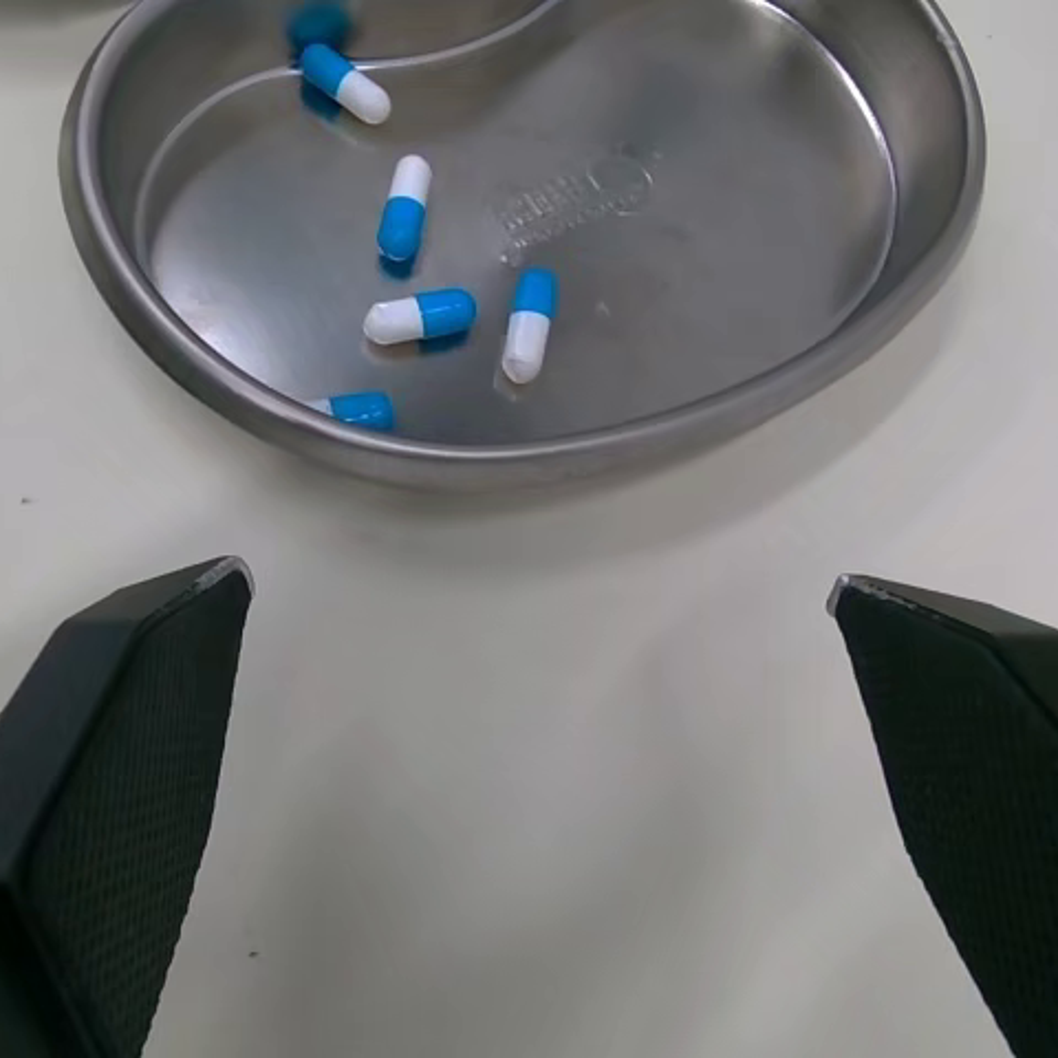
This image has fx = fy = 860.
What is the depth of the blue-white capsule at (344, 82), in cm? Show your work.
True size ≈ 2.1 cm
Opposite edges: (302, 52), (388, 113)
Apparent size = √((388 − 302)² + (113 − 52)²) = 105 px
Depth = focal length × true size / apparent size = 860 × 2.1 / 105 = 17.2 cm
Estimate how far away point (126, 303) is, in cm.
12.4
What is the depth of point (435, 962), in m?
0.119
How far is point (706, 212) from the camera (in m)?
0.181
